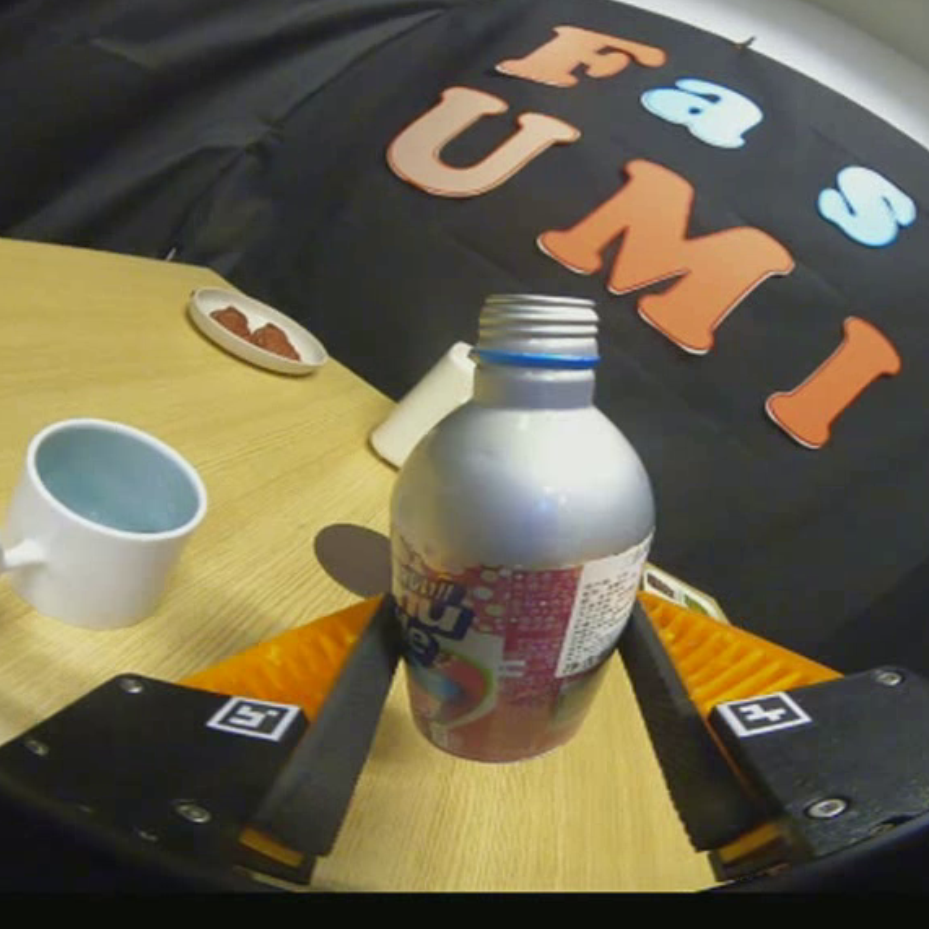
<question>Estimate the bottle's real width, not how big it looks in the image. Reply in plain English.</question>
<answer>The width of the bottle is 62 millimeters.</answer>
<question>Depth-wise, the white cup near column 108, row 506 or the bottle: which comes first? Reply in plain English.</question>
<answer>Of the white cup near column 108, row 506 and the bottle, the camera is closer to the bottle.</answer>
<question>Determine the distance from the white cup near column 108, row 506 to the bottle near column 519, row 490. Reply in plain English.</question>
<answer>The vector from the white cup near column 108, row 506 to the bottle near column 519, row 490 has a length of 220 millimeters.</answer>
